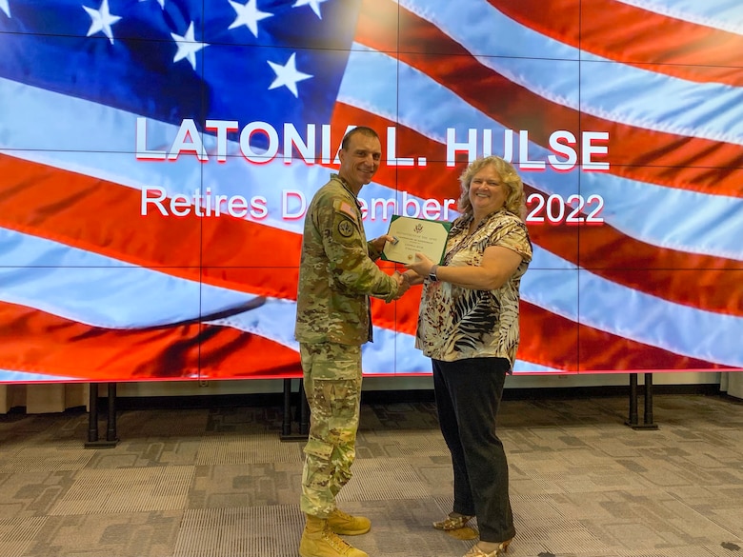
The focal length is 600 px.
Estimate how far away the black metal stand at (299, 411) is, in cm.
347.9
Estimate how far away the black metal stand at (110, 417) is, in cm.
336.5
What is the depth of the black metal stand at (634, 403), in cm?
376.4
